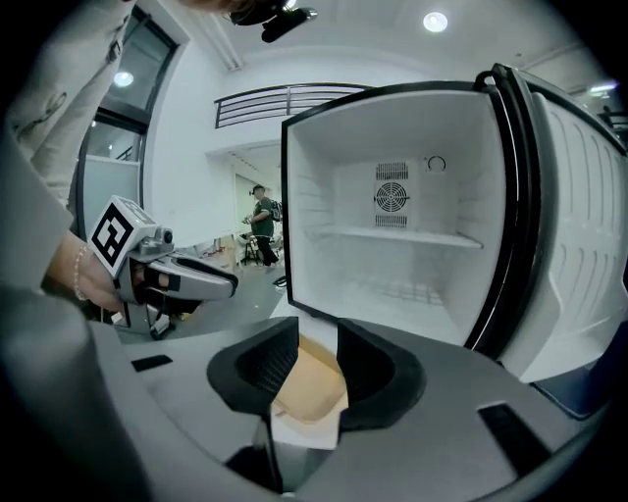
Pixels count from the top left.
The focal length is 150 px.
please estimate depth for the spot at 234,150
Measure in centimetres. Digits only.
255.2
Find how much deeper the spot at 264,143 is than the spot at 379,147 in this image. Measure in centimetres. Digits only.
207.7
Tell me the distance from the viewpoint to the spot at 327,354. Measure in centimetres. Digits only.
22.2
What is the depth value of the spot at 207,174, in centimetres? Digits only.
259.5
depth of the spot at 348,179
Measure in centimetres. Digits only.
43.4
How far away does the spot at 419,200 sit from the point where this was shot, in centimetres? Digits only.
33.6
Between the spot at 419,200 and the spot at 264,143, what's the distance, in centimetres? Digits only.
306.0
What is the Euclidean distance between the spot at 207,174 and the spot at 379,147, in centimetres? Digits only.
360.8
